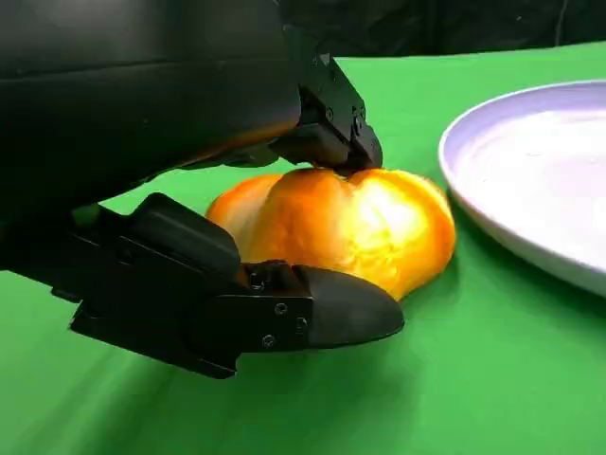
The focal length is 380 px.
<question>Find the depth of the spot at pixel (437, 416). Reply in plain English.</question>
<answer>It's about 11 centimetres away.</answer>
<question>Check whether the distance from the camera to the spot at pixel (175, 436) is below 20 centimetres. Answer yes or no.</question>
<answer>Yes.</answer>
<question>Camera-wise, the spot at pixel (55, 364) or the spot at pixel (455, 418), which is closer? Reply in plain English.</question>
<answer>Looks like the spot at pixel (455, 418).</answer>
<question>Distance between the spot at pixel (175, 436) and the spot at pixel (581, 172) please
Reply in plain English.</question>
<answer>23 centimetres</answer>
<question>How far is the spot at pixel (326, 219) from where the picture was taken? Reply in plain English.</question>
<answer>It's 12 centimetres away.</answer>
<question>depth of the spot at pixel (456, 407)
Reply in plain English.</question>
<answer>Roughly 11 centimetres from the viewpoint.</answer>
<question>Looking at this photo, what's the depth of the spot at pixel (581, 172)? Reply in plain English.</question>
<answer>Approximately 20 centimetres.</answer>
